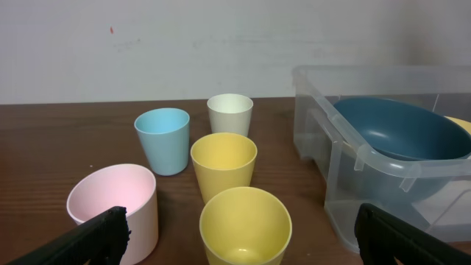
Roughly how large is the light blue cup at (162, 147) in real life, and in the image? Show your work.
True span ≈ 9.9 cm
Endpoints: (162, 108), (162, 174)
Span in pixels = 174 − 108 = 66 px
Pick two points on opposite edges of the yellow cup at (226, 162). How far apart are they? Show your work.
True span ≈ 7.3 cm
Endpoints: (195, 172), (256, 154)
Span in pixels = √((256 − 195)² + (172 − 154)²) = 64 px
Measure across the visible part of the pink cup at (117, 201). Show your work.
True span ≈ 9.6 cm
Endpoints: (89, 175), (157, 238)
Span in pixels = √((157 − 89)² + (238 − 175)²) = 93 px
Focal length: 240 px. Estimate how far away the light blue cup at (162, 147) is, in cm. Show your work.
Distance from the camera = focal length × true span ÷ span in pixels = 240 × 9.9 ÷ 66 = 36.0 cm
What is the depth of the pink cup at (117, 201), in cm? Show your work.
Distance from the camera = focal length × true span ÷ span in pixels = 240 × 9.6 ÷ 93 = 24.8 cm
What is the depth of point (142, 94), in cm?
58.0
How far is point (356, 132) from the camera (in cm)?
21.8
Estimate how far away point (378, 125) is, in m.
0.38
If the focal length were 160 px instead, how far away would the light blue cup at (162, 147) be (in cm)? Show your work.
Distance from the camera = focal length × true span ÷ span in pixels = 160 × 9.9 ÷ 66 = 24.0 cm
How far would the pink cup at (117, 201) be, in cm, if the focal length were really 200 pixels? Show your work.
Distance from the camera = focal length × true span ÷ span in pixels = 200 × 9.6 ÷ 93 = 20.6 cm
